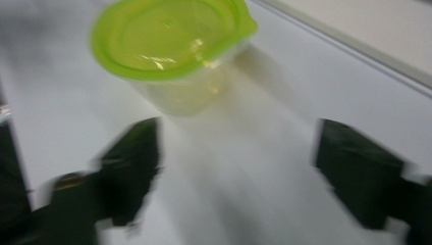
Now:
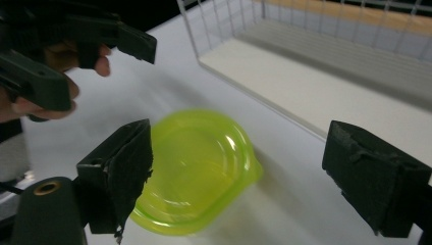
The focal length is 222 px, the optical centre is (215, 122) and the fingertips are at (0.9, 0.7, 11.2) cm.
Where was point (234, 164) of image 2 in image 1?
[228, 17]
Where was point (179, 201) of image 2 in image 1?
[161, 57]
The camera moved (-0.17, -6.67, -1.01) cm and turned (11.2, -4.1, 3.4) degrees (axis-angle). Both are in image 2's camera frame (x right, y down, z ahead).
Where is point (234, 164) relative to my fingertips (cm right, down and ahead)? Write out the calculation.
In image 1: (228, 17)
Lens distortion: small
Without the rotation = (228, 17) rotated by (-11.2, 4.1, -3.4) degrees = (238, 65)
Shift in y = 65 - 164 = -99 px
Pixels from centre = 65 - 122 = -57 px
Depth = (focal length * move down - pixels from centre * move ahead) / shift = (222 * (-6.67) - (-57) * (-1.01)) / (-99) = (-1480.74 - 57.57) / (-99) = -1538.31 / (-99) = 15.5 cm
Right of the camera = (x - centre x) * depth / focal length = (234 - 215) * 15.5 / 222 = 1.3 cm
Down from the camera = (y - centre y) * depth / focal length = (164 - 122) * 15.5 / 222 = 2.9 cm
Offset = (right, down, depth) - fingertips = (1.3, 2.9, 15.5) - (0.9, 0.7, 11.2) = (0.4, 2.2, 4.3) cm
If I closed now, would that point be between the fingertips? no
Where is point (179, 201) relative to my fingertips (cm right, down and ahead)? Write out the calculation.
In image 1: (161, 57)
Lens distortion: small
Without the rotation = (161, 57) rotated by (-11.2, 4.1, -3.4) degrees = (177, 105)
Shift in y = 105 - 201 = -96 px
Pixels from centre = 105 - 122 = -17 px
Depth = (focal length * move down - pixels from centre * move ahead) / shift = (222 * (-6.67) - (-17) * (-1.01)) / (-96) = (-1480.74 - 17.17) / (-96) = -1497.91 / (-96) = 15.6 cm
Right of the camera = (x - centre x) * depth / focal length = (179 - 215) * 15.6 / 222 = -2.5 cm
Down from the camera = (y - centre y) * depth / focal length = (201 - 122) * 15.6 / 222 = 5.6 cm
Offset = (right, down, depth) - fingertips = (-2.5, 5.6, 15.6) - (0.9, 0.7, 11.2) = (-3.4, 4.9, 4.4) cm
If I closed now, would that point be between the fingertips? no
